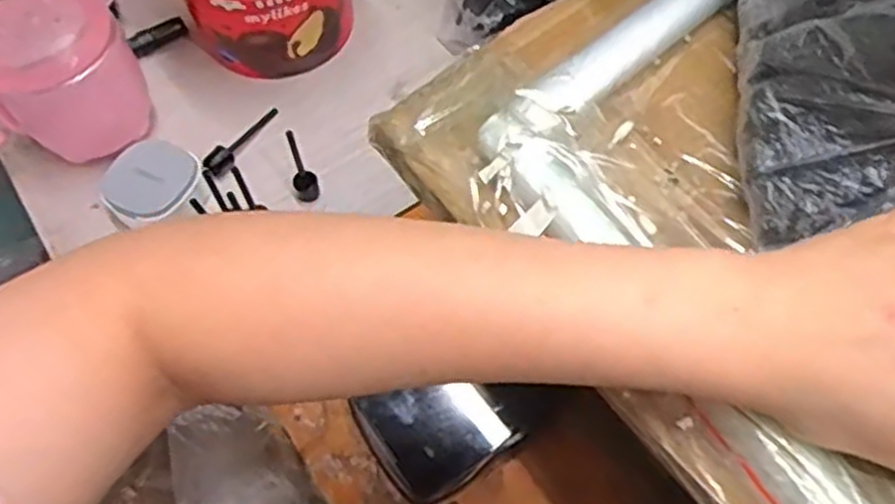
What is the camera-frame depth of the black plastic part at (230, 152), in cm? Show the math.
Edges: (206, 173), (276, 108)
True size across the view ≈ 6.3 cm
Size in pixels = √((276 − 206)² + (173 − 108)²) = 96 px
Focal length ≈ 790 px
Distance = focal length × true size ÷ size in pixels = 790 × 6.3 ÷ 96 = 51.8 cm
